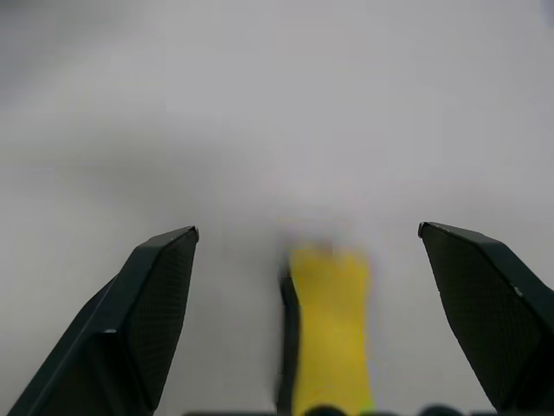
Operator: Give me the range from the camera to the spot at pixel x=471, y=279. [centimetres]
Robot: I'd say 7.7 centimetres.
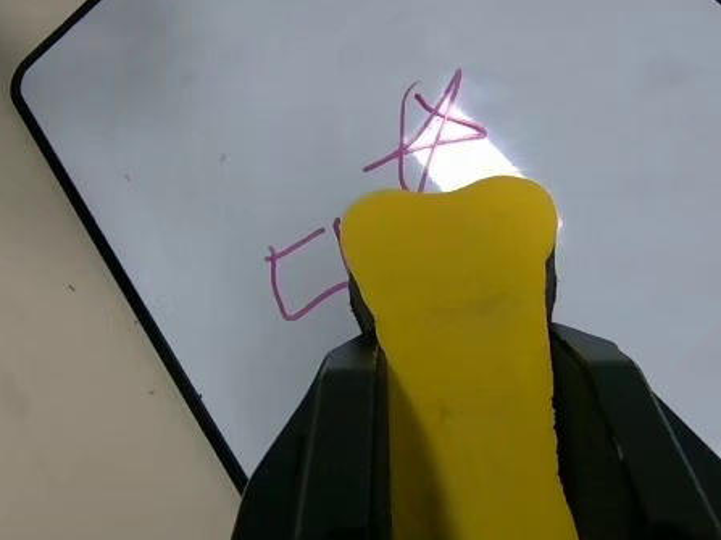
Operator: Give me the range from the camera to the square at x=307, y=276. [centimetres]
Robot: I'd say 19.0 centimetres.
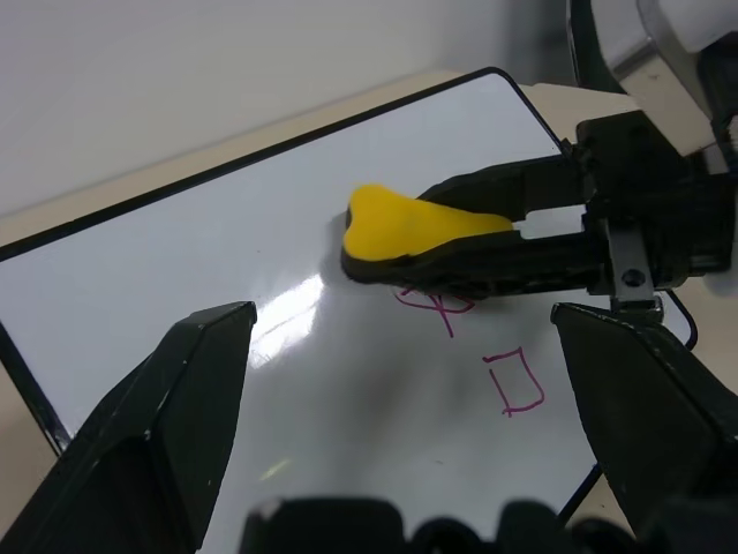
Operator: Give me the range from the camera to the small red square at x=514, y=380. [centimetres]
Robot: I'd say 19.4 centimetres.
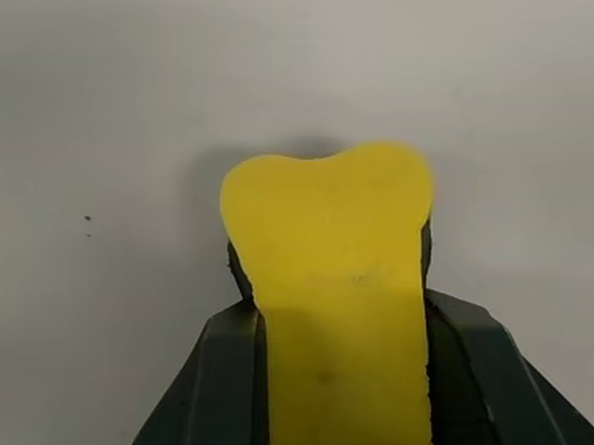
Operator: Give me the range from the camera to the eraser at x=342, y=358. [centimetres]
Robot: I'd say 8.3 centimetres.
